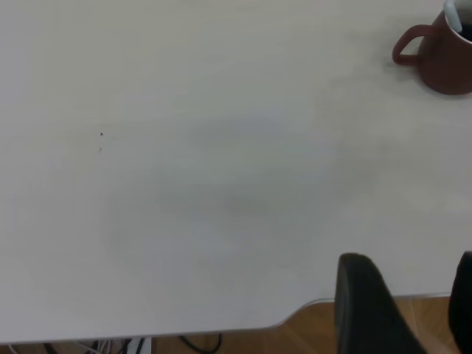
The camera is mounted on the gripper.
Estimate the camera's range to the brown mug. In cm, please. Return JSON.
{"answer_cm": 52.2}

